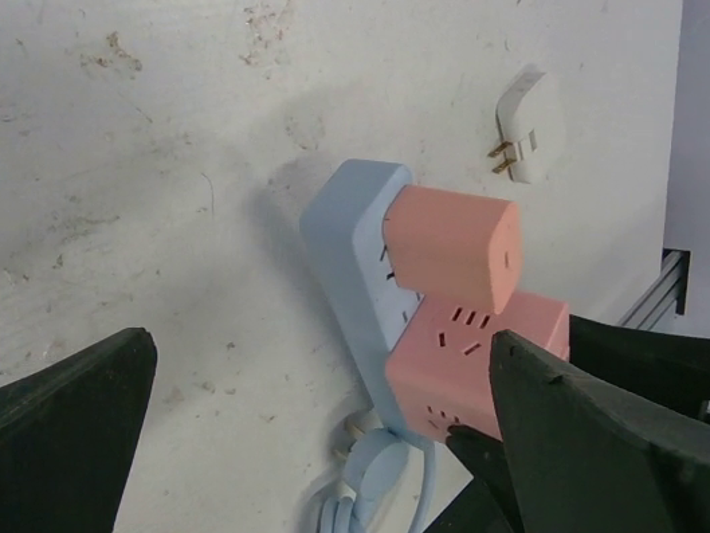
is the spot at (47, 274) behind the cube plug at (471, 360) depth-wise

No.

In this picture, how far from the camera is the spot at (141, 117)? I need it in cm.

Roughly 21.1 cm.

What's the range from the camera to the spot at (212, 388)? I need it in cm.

The camera is 25.8 cm from the spot at (212, 388).

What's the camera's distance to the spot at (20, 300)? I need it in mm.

Close to 192 mm.

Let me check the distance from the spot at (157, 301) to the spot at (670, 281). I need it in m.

About 0.703 m, straight-line.

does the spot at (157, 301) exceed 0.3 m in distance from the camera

No.

